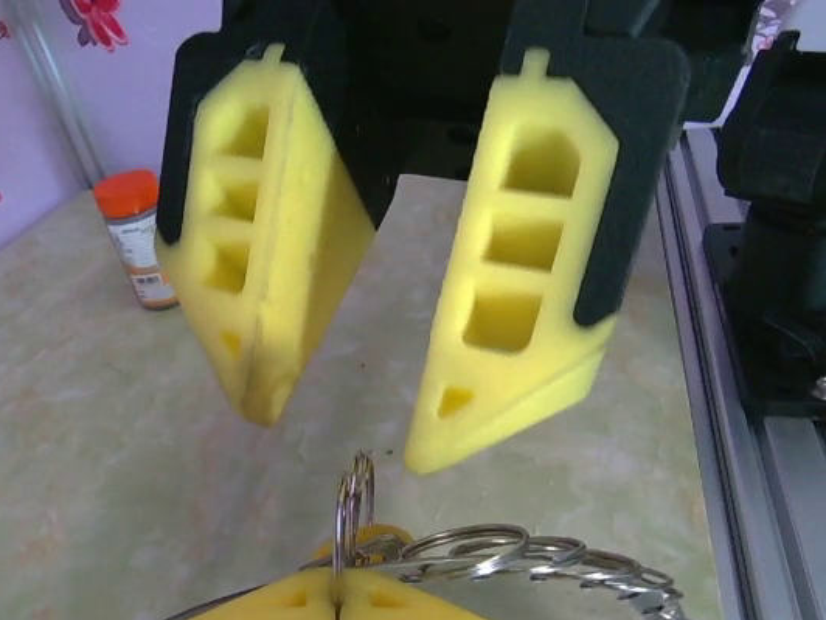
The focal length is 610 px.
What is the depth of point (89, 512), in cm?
36.5
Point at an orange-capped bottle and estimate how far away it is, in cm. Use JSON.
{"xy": [124, 195], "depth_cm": 47.6}
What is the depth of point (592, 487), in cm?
30.9
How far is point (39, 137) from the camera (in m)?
0.794
